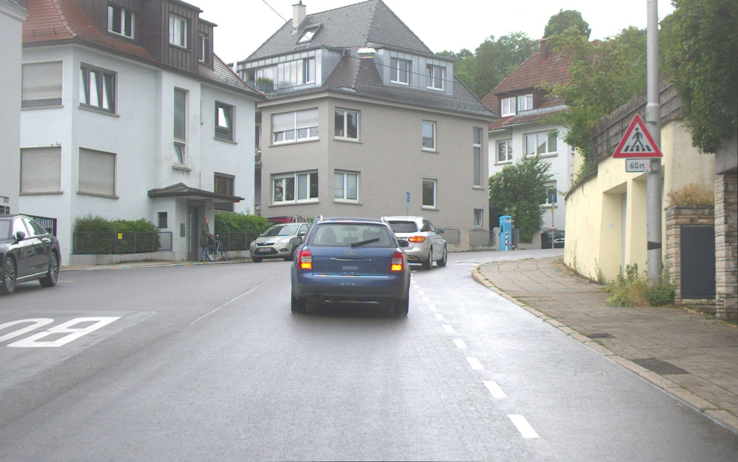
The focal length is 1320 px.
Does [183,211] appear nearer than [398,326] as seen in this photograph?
No

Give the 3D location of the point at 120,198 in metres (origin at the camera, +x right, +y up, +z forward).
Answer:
(-8.96, 1.02, 47.97)

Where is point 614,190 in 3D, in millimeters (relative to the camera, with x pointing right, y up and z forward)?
(5348, 766, 28461)

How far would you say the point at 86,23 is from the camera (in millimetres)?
47427

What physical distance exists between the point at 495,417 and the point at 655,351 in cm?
525

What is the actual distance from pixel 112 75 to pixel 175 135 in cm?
395

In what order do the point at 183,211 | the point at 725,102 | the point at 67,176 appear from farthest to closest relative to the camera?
the point at 183,211 > the point at 67,176 > the point at 725,102

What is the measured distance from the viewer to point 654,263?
986 inches

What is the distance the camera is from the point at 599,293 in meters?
24.8

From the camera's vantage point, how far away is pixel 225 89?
55165mm

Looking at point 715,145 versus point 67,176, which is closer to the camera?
point 715,145

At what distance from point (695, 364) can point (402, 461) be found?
20.3 ft

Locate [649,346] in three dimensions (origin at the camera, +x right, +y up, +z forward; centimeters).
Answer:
(327, -138, 1524)

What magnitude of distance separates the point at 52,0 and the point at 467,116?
2807 cm

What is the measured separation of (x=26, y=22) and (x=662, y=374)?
2977cm

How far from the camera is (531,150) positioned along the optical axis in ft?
261

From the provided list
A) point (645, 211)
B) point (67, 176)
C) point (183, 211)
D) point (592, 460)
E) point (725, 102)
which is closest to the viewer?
point (592, 460)

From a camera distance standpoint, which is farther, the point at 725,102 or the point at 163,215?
the point at 163,215

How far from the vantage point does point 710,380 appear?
39.5 ft

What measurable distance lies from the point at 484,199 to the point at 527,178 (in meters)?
3.29

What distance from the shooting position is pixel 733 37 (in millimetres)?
15958

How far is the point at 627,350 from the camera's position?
1500 centimetres

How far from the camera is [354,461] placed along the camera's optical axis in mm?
8086
